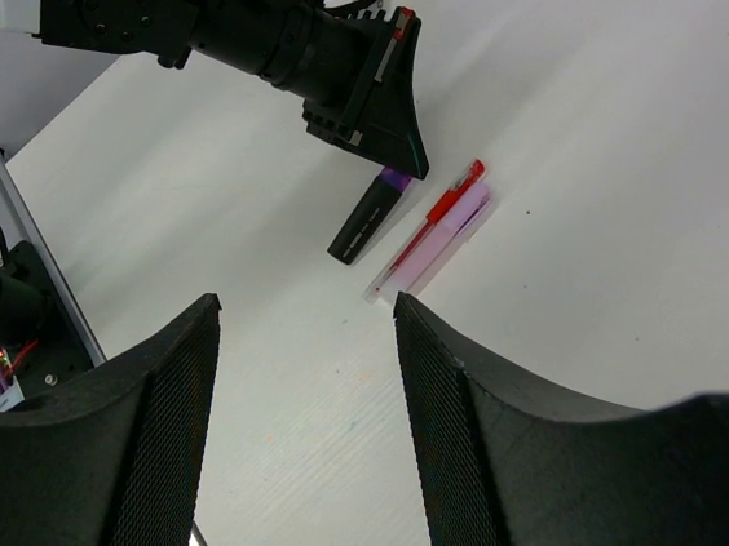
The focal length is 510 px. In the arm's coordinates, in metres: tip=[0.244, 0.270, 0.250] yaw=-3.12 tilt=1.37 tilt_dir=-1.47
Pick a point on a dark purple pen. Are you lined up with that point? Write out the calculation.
Dark purple pen: at (385, 190)
Going straight down, the gripper lands at: (428, 420)
Gap right in the picture ≈ -0.009 m
Gap up in the picture ≈ 0.169 m
Picture right, in the arm's axes = (cos(yaw), sin(yaw)) = (cos(-3.12), sin(-3.12)) = (-1.000, -0.022)
Picture up, in the arm's axes = (-sin(yaw), cos(yaw)) = (0.022, -1.000)
Move = gap right × picture right + gap up × picture up = -0.009 × (-1.000, -0.022) + 0.169 × (0.022, -1.000) = (0.013, -0.169) m
New position = tip + move = (0.244, 0.270) + (0.013, -0.169) = (0.257, 0.101) m
Length of the move = √(0.013² + (-0.169)²) = 0.169 m
Lined up (within 0.02 m)? 0.169 ≥ 0.02, so no
